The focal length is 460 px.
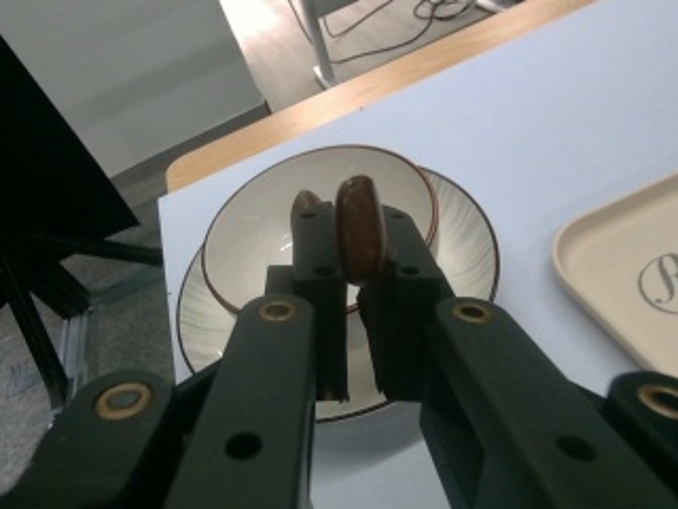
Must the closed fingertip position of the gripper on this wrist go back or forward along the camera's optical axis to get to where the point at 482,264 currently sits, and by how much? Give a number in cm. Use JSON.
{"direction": "forward", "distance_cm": 12.5}

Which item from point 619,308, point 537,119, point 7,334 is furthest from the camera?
point 7,334

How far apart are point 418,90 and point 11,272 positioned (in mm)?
1188

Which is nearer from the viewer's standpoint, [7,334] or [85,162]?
[85,162]

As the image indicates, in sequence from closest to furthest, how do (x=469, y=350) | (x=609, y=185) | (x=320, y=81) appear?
1. (x=469, y=350)
2. (x=609, y=185)
3. (x=320, y=81)

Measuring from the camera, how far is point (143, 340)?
4.090 ft

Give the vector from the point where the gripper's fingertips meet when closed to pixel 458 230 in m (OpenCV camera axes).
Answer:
(0.063, -0.021, 0.150)

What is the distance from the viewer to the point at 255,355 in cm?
6.6

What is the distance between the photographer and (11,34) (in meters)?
1.386

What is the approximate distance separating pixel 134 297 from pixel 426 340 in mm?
1439

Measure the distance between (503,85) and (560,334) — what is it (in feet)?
0.796

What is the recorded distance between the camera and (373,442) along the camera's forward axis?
0.216m

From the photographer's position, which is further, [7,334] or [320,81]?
[320,81]

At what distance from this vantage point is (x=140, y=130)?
1.740 metres

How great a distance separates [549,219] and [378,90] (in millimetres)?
263

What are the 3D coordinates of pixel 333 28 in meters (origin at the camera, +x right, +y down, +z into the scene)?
(-0.030, -1.211, 2.460)

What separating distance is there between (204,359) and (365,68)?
2014 millimetres

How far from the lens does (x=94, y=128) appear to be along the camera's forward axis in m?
1.662

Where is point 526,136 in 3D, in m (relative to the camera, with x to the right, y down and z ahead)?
(0.135, -0.085, 0.337)

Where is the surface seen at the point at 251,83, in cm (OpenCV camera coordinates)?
(-35.1, -68.0, 181.5)

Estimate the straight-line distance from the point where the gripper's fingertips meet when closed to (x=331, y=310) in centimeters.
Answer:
2.8

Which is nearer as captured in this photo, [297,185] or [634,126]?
[297,185]

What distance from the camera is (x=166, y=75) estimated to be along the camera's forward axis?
5.448ft

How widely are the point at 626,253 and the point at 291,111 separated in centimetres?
35.7

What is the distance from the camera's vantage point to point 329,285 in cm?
8.5

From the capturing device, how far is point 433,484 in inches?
7.78

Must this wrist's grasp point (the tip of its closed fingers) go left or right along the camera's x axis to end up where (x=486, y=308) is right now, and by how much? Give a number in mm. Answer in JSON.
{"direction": "right", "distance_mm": 21}
